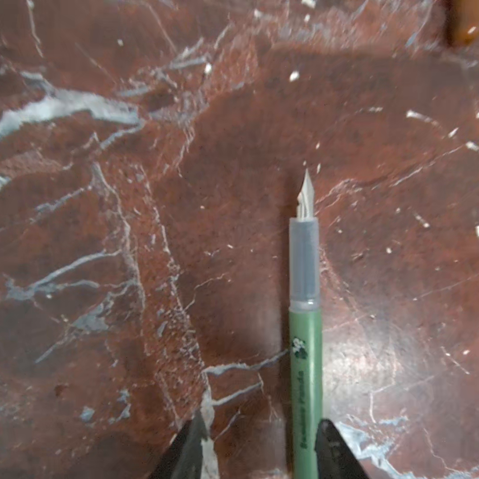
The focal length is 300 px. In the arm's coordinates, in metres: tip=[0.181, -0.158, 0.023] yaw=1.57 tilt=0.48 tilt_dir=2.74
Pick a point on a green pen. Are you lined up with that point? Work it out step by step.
Green pen: at (306, 316)
Going straight down, the gripper lands at: (246, 410)
Error right in the picture: about 0.020 m
Error up in the picture: about 0.034 m
Picture right, in the arm's axes = (cos(yaw), sin(yaw)) = (cos(1.57), sin(1.57)) = (0.001, 1.000)
Picture up, in the arm's axes = (-sin(yaw), cos(yaw)) = (-1.000, 0.001)
Move = error right * picture right + error up * picture up = 0.020 * (0.001, 1.000) + 0.034 * (-1.000, 0.001) = (-0.034, 0.020) m
New position = tip + move = (0.181, -0.158) + (-0.034, 0.020) = (0.147, -0.138) m
Length of the move = sqrt((-0.034)^2 + 0.020^2) = 0.039 m
Lined up (within 0.02 m)? 0.039 >= 0.02, so no
